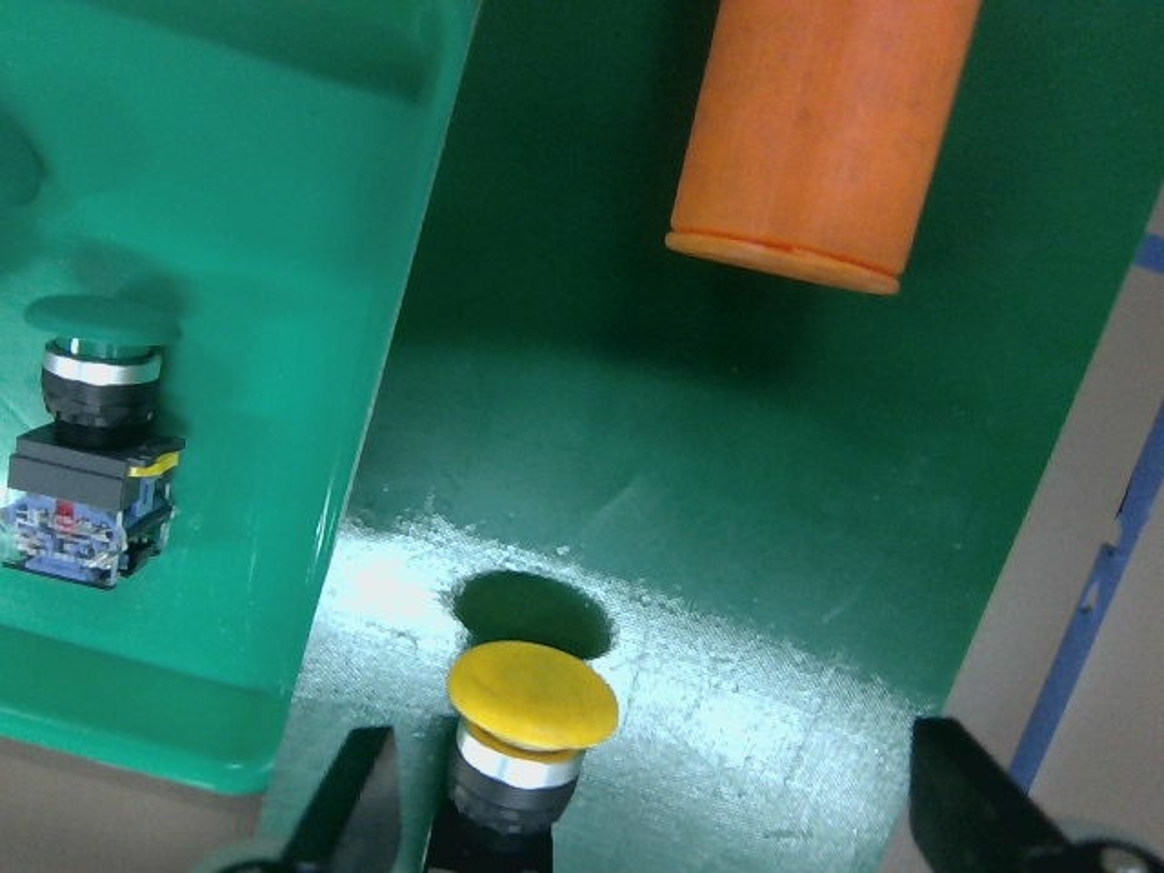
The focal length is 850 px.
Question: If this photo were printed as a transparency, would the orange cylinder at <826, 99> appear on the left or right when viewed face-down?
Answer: left

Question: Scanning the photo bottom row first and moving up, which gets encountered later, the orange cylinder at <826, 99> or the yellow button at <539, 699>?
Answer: the orange cylinder

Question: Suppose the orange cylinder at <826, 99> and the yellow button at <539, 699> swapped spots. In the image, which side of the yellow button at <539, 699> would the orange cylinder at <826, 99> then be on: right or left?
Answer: left

